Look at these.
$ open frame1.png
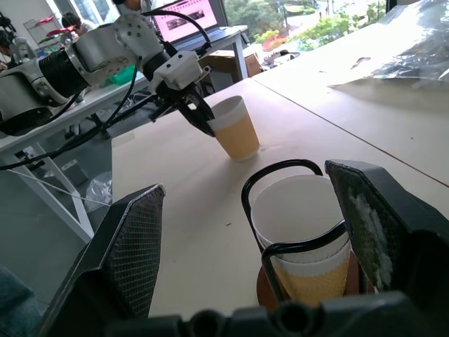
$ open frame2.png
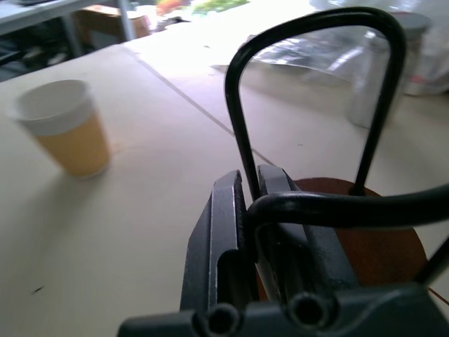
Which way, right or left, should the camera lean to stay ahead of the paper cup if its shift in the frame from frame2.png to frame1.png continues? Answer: right
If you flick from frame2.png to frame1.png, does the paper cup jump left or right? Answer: right
